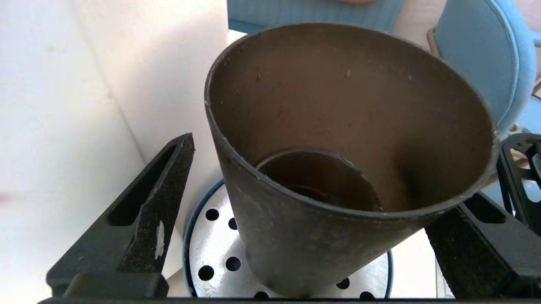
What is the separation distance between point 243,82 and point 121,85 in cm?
3.6

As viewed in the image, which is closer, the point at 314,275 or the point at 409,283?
the point at 314,275

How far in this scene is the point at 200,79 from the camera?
0.413 ft

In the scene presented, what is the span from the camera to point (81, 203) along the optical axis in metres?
0.094

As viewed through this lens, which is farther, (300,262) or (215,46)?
(215,46)

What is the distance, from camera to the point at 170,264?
0.163 m

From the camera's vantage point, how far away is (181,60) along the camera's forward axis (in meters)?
0.108

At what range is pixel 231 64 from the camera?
0.076 m

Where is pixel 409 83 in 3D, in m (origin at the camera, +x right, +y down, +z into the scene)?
(0.045, -0.023, 0.089)

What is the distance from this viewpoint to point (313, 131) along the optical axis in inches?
4.37

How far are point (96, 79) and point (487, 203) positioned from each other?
0.360ft

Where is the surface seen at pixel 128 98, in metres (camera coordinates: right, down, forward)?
(-0.044, -0.017, 0.086)

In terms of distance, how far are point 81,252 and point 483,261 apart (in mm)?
90

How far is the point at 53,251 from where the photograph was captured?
4.06 inches

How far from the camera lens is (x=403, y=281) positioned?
0.196 meters

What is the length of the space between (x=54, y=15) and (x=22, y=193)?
2.03 inches

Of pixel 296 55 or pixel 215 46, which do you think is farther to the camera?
pixel 215 46

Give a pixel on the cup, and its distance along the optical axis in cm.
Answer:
[337,245], 5.8 cm
